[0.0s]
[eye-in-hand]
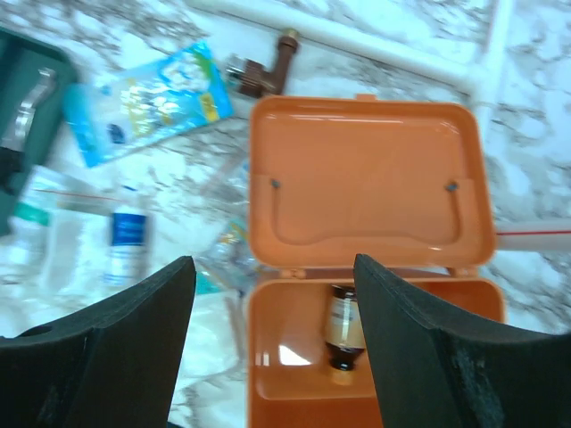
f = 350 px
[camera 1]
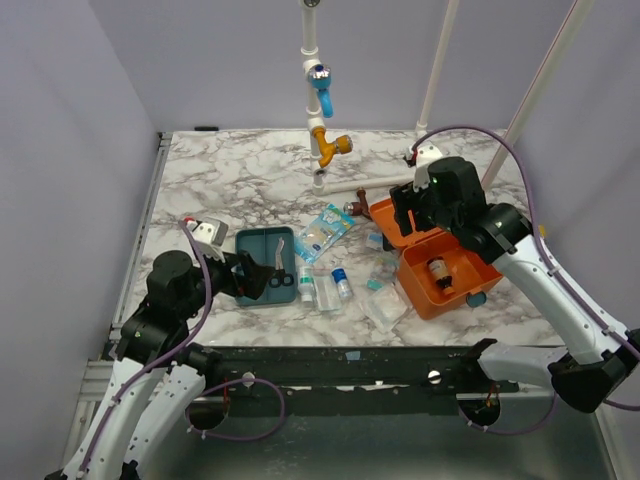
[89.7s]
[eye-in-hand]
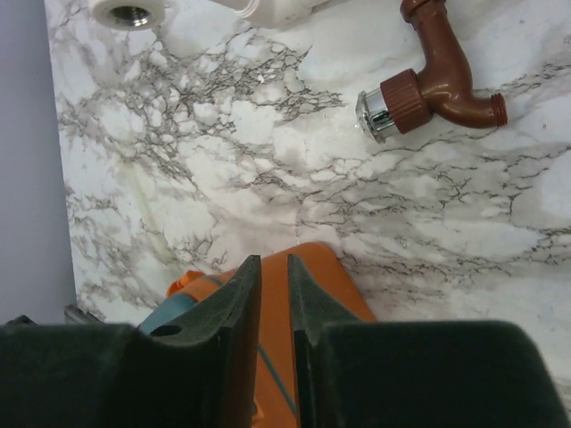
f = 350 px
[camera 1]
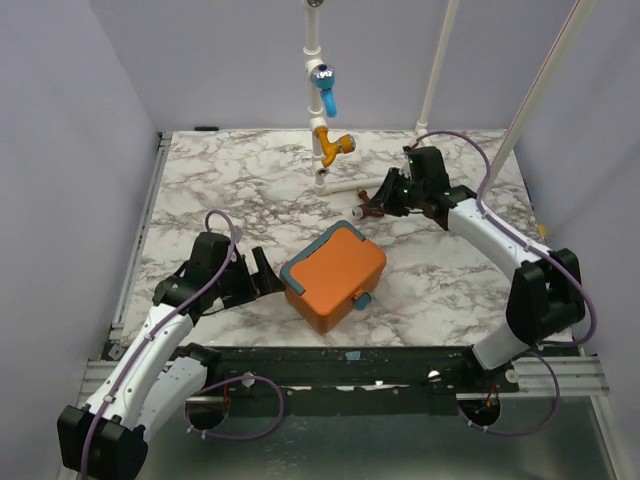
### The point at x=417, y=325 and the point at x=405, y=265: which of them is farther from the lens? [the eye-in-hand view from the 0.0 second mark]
the point at x=405, y=265

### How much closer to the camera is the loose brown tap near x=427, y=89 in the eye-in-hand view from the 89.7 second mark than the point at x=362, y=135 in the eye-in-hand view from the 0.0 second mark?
0.124 m

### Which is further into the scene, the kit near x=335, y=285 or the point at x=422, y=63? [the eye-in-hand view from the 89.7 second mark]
the kit near x=335, y=285

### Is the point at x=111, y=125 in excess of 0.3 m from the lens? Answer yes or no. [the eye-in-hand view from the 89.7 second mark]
yes

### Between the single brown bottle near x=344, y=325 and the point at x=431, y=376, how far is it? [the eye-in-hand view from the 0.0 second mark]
approximately 0.304 m

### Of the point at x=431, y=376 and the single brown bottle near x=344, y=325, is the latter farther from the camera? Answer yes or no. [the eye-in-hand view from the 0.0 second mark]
yes

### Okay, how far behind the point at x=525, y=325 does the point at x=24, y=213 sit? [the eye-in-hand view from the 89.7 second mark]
approximately 0.399 m

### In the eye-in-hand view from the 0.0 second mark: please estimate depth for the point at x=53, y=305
approximately 0.379 m

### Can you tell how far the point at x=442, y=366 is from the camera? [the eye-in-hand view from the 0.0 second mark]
approximately 0.062 m

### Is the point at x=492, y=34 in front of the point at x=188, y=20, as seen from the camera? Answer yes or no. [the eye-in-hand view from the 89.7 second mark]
yes

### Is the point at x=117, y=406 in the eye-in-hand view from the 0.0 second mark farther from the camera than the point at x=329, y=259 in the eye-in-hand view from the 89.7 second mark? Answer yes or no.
no

